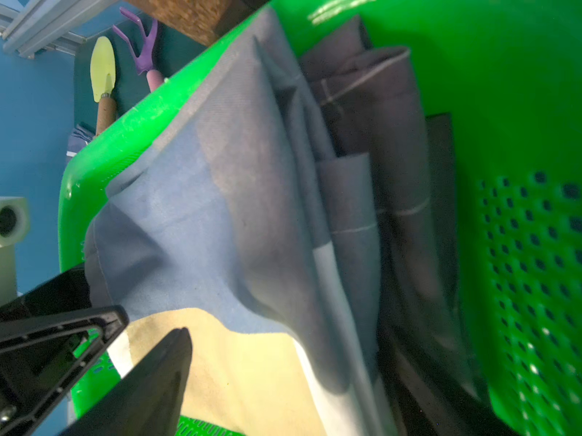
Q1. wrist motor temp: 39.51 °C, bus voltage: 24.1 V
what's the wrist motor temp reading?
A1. 39.51 °C

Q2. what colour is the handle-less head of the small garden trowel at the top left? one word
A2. yellow

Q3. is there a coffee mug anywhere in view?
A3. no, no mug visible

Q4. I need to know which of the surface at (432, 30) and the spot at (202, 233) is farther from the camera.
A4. The spot at (202, 233) is further.

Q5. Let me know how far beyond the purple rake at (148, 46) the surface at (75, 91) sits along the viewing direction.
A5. 17.6 cm farther.

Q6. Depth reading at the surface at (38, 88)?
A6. The depth is 44.0 cm.

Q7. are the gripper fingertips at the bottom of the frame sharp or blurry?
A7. blurry, out of focus

